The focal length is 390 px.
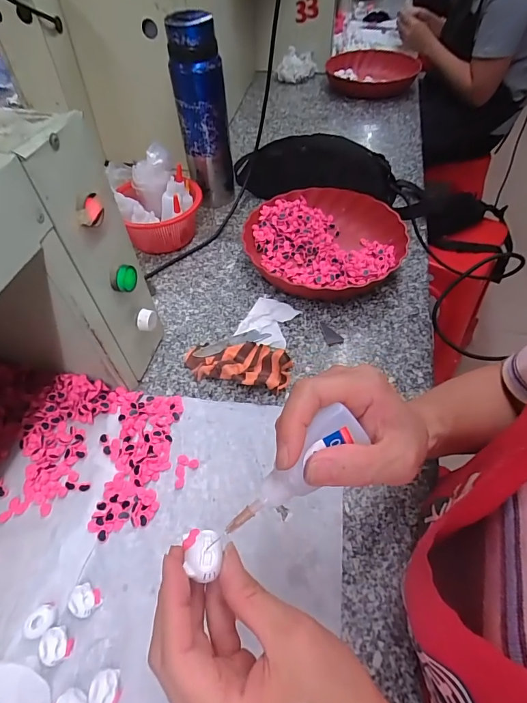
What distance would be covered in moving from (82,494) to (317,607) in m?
0.254

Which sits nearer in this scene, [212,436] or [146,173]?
[212,436]

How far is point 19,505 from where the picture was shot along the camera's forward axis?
38.8cm

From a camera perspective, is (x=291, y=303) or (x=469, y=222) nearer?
(x=291, y=303)

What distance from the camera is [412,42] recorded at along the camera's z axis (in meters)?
1.223

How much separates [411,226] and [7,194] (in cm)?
60.7

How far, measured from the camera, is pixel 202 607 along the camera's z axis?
21.4 cm

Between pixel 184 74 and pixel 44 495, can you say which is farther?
pixel 184 74

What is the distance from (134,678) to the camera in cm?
31.6

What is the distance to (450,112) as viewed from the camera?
3.827 feet

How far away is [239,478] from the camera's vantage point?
0.414m

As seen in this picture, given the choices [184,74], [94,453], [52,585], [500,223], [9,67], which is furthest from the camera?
[500,223]

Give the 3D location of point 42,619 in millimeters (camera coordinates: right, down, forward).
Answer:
(-188, 228, 331)

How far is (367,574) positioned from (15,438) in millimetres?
396

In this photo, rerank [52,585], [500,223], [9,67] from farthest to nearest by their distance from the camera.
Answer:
[500,223] > [9,67] > [52,585]

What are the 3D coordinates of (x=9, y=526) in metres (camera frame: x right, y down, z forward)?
(-0.245, 0.169, 0.376)

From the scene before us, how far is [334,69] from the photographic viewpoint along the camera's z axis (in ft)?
3.519

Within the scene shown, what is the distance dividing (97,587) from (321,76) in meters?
1.320

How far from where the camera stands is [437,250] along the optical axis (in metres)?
1.000

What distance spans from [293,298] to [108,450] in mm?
325

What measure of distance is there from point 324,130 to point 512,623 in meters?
1.009

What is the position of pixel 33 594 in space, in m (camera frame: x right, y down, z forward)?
(-0.208, 0.219, 0.352)

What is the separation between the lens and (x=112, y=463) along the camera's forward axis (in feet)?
1.407
